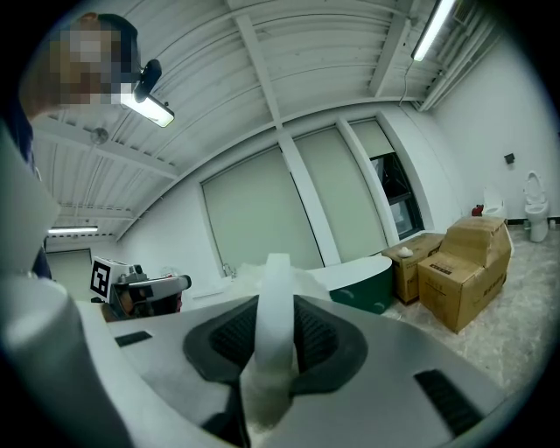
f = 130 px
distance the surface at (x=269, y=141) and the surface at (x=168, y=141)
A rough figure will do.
1.44 m
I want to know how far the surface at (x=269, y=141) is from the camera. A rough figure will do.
1.77 m
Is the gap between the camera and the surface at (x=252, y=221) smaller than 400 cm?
Yes
